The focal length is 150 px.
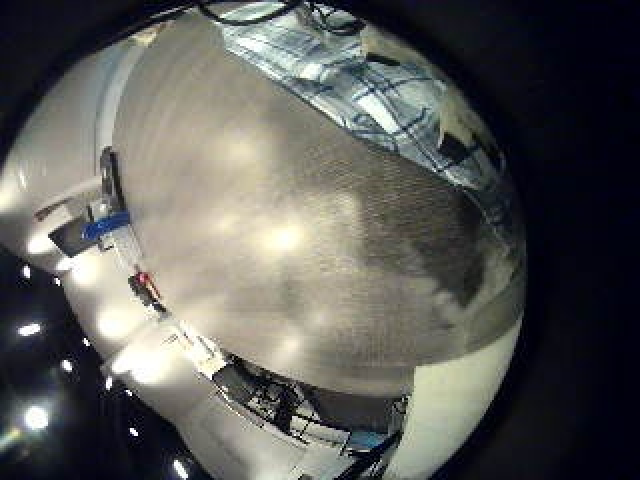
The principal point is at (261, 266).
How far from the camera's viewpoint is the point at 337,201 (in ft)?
0.306

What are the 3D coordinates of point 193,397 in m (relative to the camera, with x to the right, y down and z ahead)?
(-2.088, 4.083, 3.437)

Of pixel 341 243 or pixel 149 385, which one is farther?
pixel 149 385

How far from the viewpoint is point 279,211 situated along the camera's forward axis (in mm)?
124

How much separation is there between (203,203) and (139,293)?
4.627 m

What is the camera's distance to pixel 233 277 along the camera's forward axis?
0.211m

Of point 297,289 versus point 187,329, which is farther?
point 187,329

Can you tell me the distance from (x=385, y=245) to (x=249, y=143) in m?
0.137

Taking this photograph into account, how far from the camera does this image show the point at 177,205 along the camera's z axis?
221 millimetres

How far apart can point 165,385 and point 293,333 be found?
17.523 feet

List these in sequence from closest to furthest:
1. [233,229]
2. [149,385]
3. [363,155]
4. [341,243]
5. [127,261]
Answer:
[363,155] → [341,243] → [233,229] → [127,261] → [149,385]

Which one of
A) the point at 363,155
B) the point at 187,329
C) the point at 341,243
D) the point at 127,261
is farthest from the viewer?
the point at 187,329

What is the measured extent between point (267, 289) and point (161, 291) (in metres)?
0.713

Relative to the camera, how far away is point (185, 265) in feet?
0.992

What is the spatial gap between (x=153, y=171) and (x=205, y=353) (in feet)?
7.795

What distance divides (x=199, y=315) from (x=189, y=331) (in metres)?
2.129

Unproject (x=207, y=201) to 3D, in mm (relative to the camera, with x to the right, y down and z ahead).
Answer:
(-67, -82, 173)

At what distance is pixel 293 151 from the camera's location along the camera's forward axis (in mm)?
93

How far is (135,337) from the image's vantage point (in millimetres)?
3178

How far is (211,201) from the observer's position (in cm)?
16.8

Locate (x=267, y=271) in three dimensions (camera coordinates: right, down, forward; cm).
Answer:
(0.8, 0.5, 16.5)

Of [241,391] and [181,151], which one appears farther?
[241,391]

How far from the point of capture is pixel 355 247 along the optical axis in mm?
100
